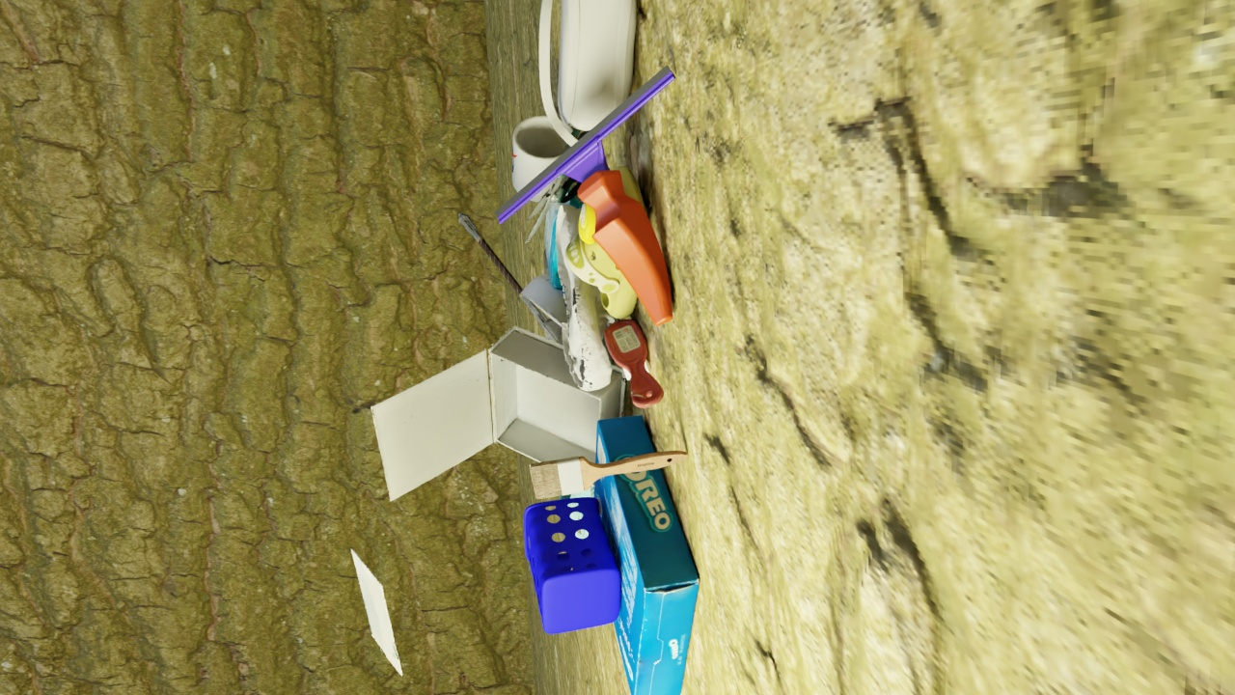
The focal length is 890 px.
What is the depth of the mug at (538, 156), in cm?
131.8
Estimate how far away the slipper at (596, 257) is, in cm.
92.9
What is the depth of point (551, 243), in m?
1.18
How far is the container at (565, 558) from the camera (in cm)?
93.5
